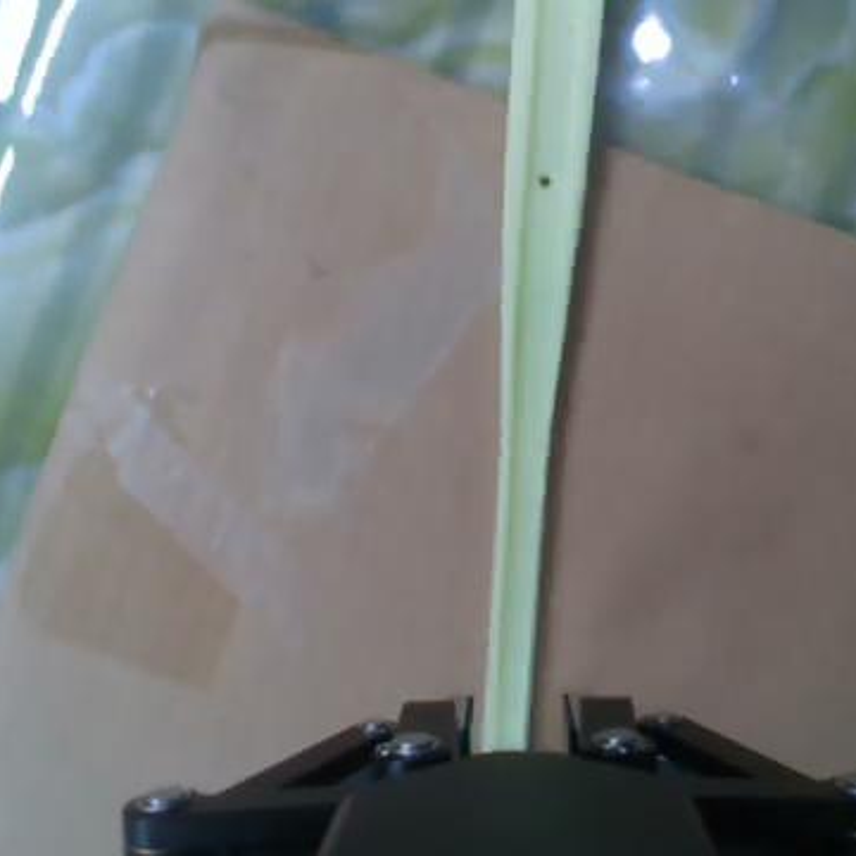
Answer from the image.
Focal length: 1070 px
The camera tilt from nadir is 5°.
